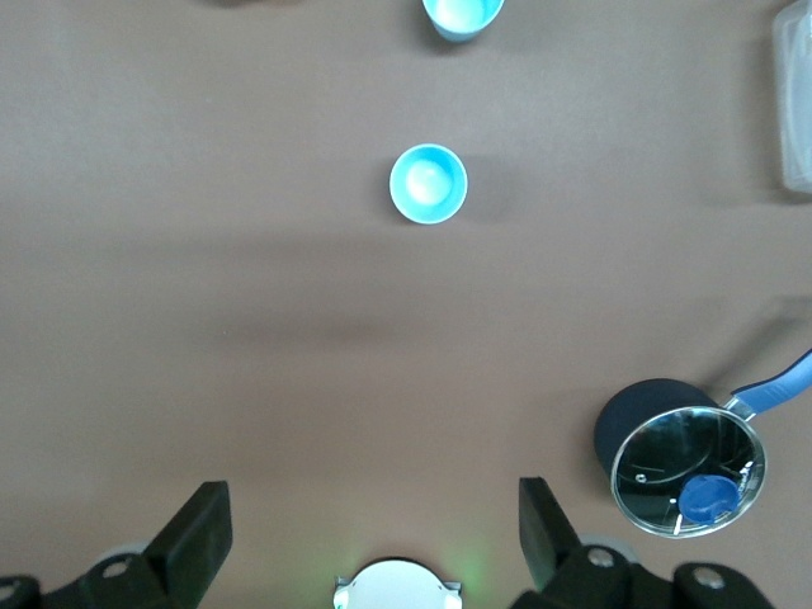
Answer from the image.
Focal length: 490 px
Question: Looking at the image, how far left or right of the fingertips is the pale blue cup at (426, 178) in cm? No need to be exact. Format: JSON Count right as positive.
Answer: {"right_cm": 3}

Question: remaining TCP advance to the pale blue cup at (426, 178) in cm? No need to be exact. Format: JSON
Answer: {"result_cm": 42}

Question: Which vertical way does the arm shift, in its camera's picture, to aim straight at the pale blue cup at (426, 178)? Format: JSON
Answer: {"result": "up"}

